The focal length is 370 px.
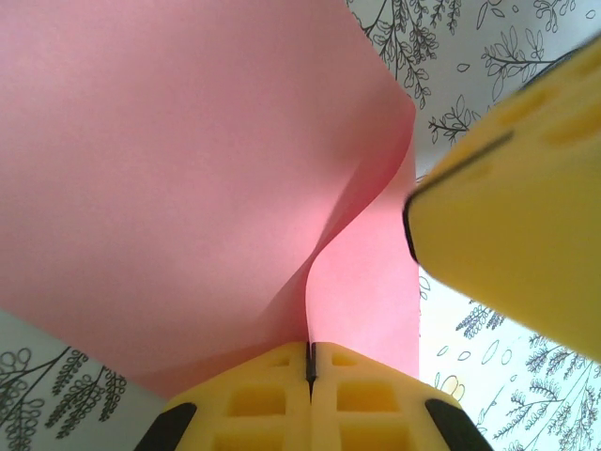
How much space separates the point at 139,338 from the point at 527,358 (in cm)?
14.9

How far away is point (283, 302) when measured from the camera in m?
0.09

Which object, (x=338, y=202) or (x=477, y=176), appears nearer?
(x=477, y=176)

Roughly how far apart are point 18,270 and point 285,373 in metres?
0.05

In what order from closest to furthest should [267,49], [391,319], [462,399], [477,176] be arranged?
[477,176]
[267,49]
[391,319]
[462,399]

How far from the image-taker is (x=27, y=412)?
0.222 feet

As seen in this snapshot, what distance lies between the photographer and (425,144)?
10.7cm

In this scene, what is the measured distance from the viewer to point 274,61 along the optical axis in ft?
0.27

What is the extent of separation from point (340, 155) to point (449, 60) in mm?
49

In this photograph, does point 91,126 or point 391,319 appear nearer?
point 91,126

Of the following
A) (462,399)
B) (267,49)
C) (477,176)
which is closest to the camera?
(477,176)

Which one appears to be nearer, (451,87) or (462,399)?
(451,87)

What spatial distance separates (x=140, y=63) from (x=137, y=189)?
24 mm

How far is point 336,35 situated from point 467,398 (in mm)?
128

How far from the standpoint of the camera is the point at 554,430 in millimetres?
167

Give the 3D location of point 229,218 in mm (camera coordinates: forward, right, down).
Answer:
(82, -17, -2)

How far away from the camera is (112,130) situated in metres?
0.07

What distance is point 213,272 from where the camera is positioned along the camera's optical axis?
0.08m

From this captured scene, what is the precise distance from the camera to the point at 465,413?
2.34 inches

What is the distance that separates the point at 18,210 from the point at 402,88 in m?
0.09

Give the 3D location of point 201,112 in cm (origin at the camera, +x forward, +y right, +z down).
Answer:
(7.6, -2.1, -2.4)

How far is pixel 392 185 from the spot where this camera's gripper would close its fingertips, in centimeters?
5.2

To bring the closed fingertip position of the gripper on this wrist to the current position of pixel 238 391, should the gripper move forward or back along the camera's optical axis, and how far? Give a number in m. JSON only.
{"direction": "back", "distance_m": 0.024}

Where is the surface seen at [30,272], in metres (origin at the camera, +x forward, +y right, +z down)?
(0.065, -0.049, 0.008)

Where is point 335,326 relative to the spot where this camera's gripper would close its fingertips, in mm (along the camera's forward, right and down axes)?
(5, 7, -7)

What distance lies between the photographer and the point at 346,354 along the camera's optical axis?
0.267ft

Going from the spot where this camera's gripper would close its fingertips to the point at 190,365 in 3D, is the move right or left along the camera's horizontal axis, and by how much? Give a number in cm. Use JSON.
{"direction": "left", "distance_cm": 2.7}
